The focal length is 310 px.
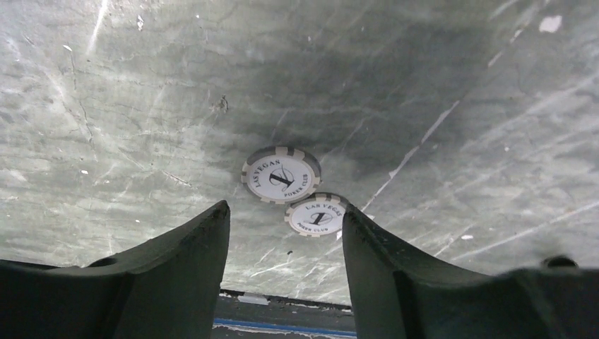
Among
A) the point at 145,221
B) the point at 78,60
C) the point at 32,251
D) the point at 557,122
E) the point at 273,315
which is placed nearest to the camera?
the point at 78,60

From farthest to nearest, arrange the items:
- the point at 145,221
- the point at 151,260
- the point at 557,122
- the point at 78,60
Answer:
1. the point at 145,221
2. the point at 557,122
3. the point at 78,60
4. the point at 151,260

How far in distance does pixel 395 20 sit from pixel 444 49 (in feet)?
0.08

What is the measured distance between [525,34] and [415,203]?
0.10m

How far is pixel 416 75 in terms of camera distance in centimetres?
11.9

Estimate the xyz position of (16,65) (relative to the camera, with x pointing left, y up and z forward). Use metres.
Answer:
(0.105, 0.039, 0.112)

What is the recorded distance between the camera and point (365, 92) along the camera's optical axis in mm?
124

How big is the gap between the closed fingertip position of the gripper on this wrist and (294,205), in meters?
0.03

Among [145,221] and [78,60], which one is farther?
[145,221]

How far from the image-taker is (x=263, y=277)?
0.24 m

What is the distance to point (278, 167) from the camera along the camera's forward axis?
0.15 meters

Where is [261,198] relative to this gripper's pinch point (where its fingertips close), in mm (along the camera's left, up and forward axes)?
(15, 3, 19)

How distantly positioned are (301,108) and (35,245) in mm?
206

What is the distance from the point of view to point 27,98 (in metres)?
0.12

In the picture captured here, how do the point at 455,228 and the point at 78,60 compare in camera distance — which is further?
the point at 455,228

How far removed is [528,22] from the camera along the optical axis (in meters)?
0.11

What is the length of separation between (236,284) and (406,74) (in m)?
0.21

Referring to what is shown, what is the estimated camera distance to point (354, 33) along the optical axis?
4.22 inches

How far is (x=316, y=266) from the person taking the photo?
23.1 centimetres

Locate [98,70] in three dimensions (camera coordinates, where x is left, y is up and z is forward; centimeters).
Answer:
(7.6, 3.8, 11.4)

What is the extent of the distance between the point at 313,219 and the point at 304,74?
0.308ft

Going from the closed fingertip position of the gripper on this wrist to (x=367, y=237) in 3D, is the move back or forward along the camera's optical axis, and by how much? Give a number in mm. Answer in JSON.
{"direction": "back", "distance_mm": 52}

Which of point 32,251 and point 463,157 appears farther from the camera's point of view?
point 32,251

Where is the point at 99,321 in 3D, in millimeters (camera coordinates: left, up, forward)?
(37, -28, 55)

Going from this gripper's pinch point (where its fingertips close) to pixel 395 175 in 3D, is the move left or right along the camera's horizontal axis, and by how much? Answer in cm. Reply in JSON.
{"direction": "right", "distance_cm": 5.7}

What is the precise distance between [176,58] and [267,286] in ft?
0.66

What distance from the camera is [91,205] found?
0.17 metres
